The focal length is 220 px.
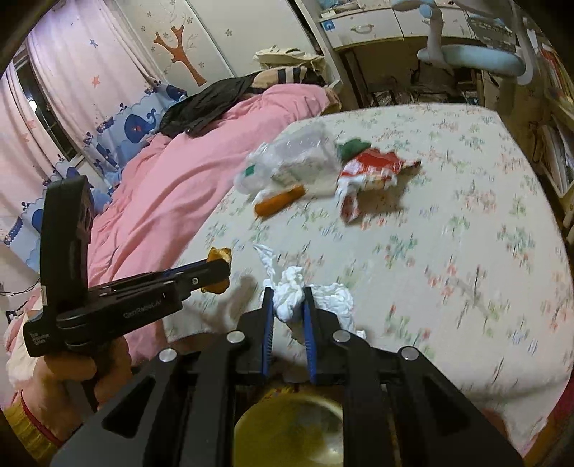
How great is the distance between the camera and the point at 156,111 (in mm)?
1199

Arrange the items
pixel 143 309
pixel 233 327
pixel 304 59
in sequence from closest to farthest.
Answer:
1. pixel 143 309
2. pixel 233 327
3. pixel 304 59

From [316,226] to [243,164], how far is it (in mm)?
281

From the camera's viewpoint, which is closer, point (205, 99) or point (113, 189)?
point (205, 99)

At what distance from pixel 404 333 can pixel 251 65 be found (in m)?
1.534

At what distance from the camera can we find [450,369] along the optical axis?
98 mm

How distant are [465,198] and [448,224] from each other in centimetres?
4.8

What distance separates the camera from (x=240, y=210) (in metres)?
0.340

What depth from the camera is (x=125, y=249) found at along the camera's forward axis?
12.96 inches

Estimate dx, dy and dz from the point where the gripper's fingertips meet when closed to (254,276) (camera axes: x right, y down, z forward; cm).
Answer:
(-3.6, 0.1, 10.5)

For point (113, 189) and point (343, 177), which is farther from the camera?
point (113, 189)

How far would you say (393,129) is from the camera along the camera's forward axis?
1.071 feet

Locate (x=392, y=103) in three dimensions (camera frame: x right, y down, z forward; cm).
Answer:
(69.7, -90.9, 113.3)

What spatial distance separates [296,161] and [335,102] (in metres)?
0.697

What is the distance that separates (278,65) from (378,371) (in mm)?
1280

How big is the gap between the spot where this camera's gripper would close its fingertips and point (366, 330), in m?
0.069

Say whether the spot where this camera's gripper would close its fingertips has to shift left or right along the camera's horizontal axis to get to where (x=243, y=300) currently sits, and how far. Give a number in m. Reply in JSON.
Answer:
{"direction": "left", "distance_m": 0.046}

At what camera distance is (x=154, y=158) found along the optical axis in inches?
38.24

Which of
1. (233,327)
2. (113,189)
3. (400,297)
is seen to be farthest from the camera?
(113,189)

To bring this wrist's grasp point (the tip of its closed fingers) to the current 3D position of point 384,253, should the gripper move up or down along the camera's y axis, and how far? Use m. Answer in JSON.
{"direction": "up", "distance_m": 0.025}

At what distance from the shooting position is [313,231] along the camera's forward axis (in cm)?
24.6

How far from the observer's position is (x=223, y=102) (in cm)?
74.9

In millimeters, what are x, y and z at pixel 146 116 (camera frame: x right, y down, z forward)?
(-1006, -890, 1155)

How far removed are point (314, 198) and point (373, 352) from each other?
0.780 ft

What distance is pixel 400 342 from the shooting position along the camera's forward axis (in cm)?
13.0

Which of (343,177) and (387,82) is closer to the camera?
(343,177)

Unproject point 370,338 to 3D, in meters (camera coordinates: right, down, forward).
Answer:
(0.061, 0.071, 0.143)
